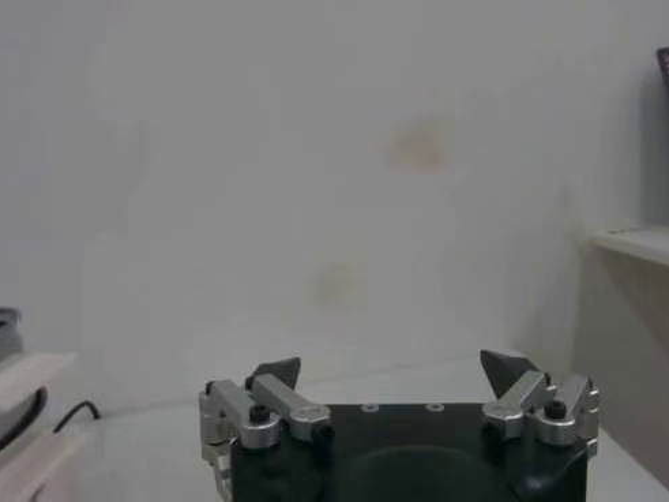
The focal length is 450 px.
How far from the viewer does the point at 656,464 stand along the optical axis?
696mm

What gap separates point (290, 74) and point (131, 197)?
0.267m

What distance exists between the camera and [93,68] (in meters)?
0.593

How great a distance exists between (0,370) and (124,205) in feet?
1.118

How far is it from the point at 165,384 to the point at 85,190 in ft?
0.940

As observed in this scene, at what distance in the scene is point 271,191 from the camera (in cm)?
62.5

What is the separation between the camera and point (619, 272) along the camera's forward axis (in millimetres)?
658

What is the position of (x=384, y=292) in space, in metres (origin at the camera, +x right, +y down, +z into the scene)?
(0.075, 0.061, 0.652)

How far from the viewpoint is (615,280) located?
2.167ft

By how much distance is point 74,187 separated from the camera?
2.019 ft

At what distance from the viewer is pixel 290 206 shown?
629 mm

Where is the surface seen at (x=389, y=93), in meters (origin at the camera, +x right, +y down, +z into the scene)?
(0.075, -0.214, 0.610)

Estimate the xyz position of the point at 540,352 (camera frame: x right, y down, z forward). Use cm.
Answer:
(32.3, 15.9, 67.5)

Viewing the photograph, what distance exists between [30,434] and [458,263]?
521 millimetres

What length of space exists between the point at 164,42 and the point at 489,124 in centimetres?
44.4

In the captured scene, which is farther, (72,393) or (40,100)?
(72,393)

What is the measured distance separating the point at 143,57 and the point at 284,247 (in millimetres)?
299

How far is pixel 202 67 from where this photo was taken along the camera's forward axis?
59.7 centimetres

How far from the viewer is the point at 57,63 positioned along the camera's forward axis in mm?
591

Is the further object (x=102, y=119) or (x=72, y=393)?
(x=72, y=393)
